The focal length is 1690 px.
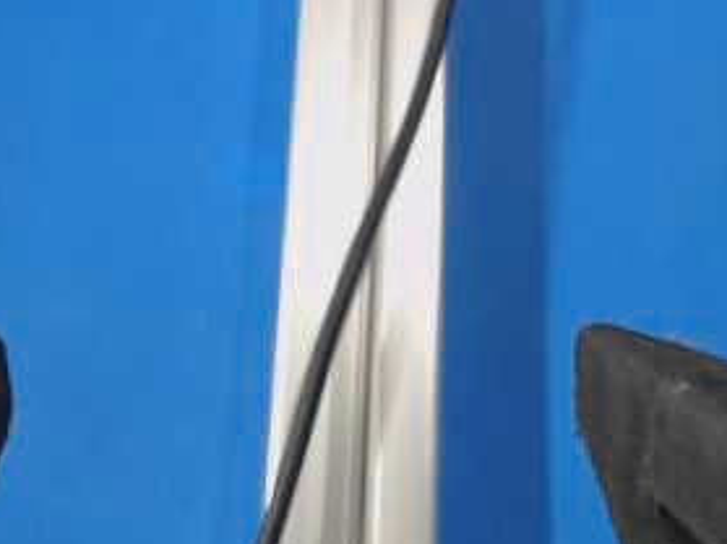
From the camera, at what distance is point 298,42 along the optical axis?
1.181 ft

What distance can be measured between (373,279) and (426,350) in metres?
0.017

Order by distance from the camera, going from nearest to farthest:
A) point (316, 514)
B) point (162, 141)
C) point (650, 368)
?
point (650, 368) < point (316, 514) < point (162, 141)

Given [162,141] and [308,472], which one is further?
[162,141]

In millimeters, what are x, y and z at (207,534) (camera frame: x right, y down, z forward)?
(-29, 49, 315)

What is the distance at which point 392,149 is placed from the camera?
0.325 metres

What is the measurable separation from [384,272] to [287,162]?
2.08 inches

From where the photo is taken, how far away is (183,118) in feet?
1.191

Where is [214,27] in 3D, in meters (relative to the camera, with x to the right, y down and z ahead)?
(-0.033, -0.054, 0.376)

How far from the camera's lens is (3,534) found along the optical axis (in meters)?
0.314

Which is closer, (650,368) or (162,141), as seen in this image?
(650,368)

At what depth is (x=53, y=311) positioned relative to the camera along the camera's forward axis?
0.339 m

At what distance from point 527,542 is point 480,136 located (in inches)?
3.66

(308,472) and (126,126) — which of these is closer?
(308,472)

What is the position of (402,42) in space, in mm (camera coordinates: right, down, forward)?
(8, -48, 356)

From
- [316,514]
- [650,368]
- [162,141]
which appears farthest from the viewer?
[162,141]

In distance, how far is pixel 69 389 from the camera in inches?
12.99

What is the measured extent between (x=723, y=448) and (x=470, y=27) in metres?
0.274

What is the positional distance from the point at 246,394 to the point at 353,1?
89 mm

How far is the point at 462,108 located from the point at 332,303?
84mm

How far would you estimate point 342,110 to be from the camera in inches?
13.44

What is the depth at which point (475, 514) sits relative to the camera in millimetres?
319

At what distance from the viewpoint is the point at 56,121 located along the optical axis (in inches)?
14.30
